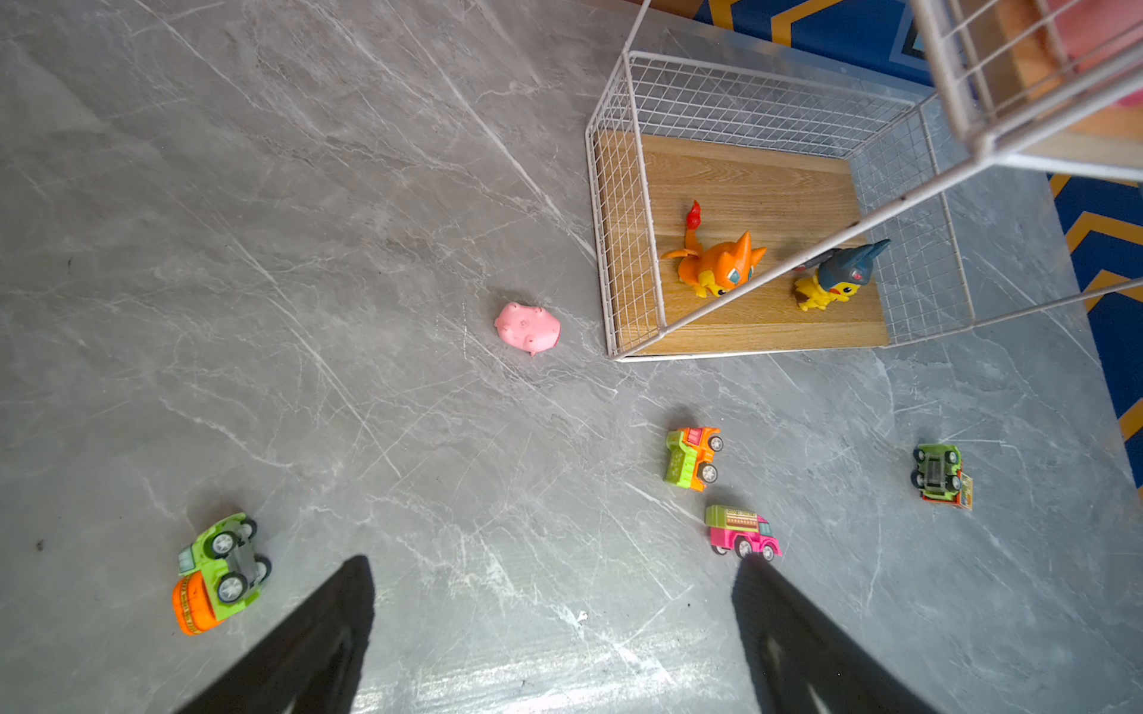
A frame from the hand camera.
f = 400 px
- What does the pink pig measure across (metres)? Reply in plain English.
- A grasp on the pink pig requires a jaw opening of about 0.030 metres.
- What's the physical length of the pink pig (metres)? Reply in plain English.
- In real life, the pink pig is about 0.045 metres long.
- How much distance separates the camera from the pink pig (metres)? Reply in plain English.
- Along the camera's viewing axis, the pink pig is 0.285 metres out.
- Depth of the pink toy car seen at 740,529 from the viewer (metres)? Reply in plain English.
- The pink toy car seen at 740,529 lies at roughly 0.301 metres from the camera.
